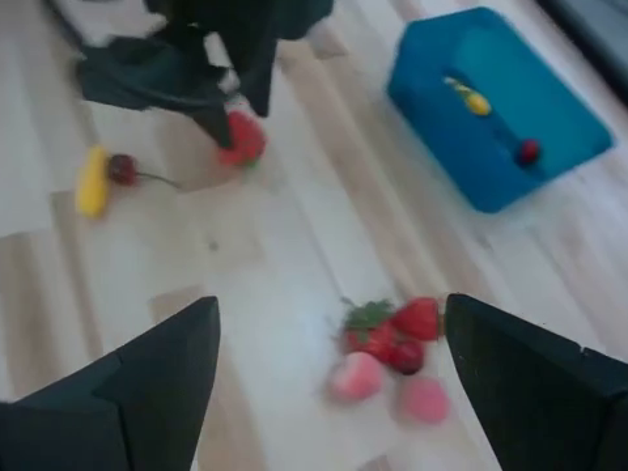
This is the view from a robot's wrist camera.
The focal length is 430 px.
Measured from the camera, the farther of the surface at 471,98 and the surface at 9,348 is the surface at 471,98.
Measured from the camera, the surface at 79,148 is 12.7 inches away.
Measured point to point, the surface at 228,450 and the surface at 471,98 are 15.4 inches apart.
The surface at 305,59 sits 16.9 inches from the camera.
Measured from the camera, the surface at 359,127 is 15.9 inches away.
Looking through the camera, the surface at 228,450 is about 10.1 inches away.
